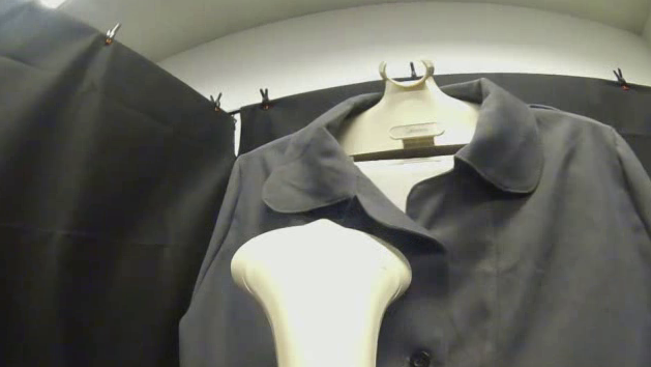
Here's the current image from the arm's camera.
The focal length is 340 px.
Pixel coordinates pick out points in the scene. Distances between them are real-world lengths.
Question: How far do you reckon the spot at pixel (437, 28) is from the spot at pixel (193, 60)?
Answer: approximately 174.4 centimetres

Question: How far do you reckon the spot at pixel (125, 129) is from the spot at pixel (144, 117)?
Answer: approximately 9.8 centimetres

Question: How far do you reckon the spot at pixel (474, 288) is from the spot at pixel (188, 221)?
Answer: approximately 90.0 centimetres

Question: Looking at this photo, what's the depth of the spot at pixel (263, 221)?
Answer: approximately 30.3 centimetres

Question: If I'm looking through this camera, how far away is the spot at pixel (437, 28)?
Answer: approximately 165.7 centimetres

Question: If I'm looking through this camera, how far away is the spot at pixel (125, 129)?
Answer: approximately 80.9 centimetres

